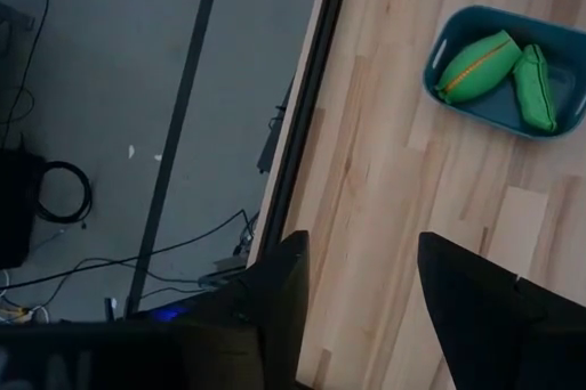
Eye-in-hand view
- The toy corn cob near [481, 65] less wide than 0.03 metres? Return a boolean.
- False
